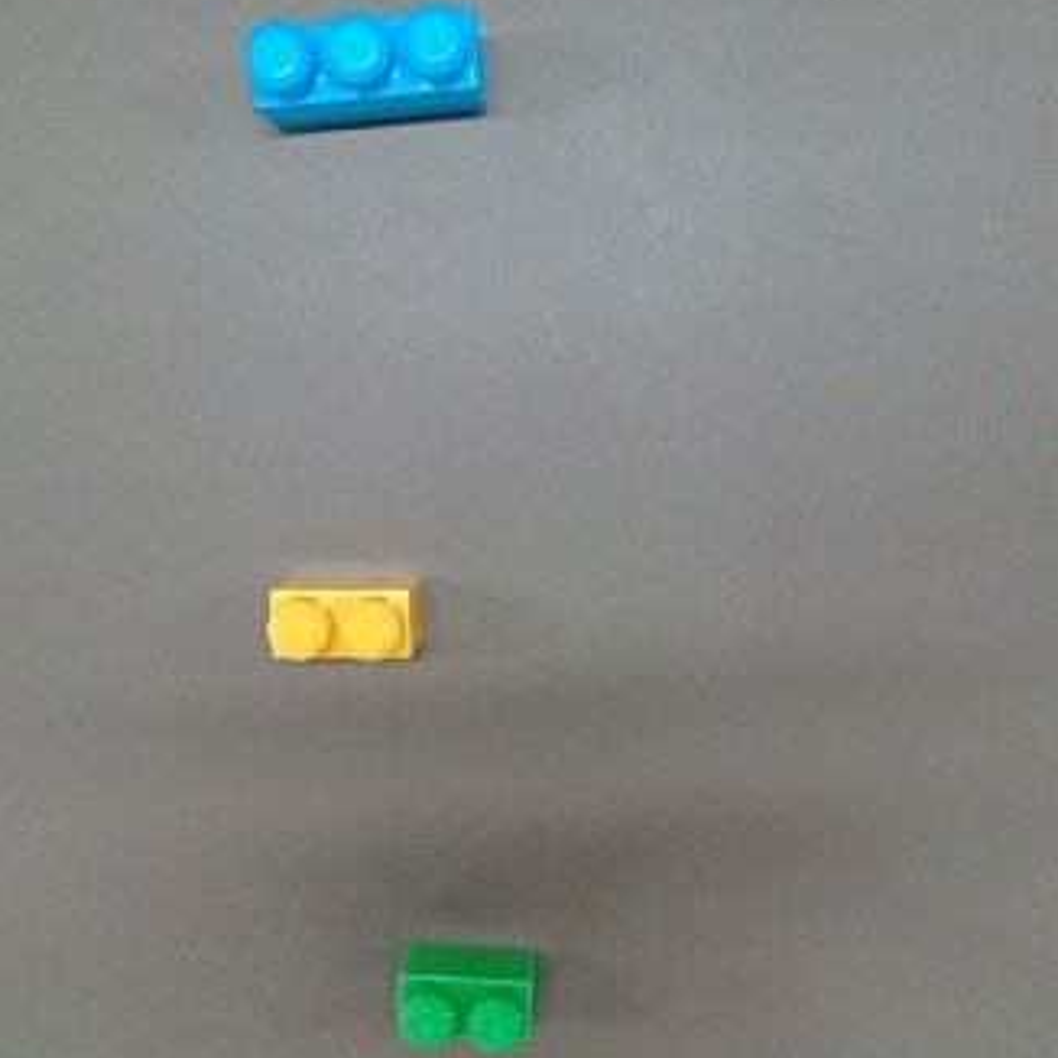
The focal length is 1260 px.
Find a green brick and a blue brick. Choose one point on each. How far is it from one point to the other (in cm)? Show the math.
Green brick: at (459, 988), depth ≈ 58.4 cm
Blue brick: at (358, 69), depth ≈ 50.9 cm
Offset across the image ≈ 39.5 cm
Depth offset = 58.4 − 50.9 = 7.5 cm
Straight-line distance = √(offset across the image² + depth offset²) = √(39.5² + 7.5²) = 40.2 cm
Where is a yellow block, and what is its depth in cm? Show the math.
Position in the image: (322, 621)
Edge pixels: (270, 619), (420, 619)
Size in the image = 420 − 270 = 150 px
Physical size ≈ 6.5 cm
Distance = focal length × physical size / size in the image = 1260 × 6.5 / 150 = 54.6 cm
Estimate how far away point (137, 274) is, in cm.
56.7
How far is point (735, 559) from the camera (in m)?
0.583
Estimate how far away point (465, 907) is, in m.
0.618
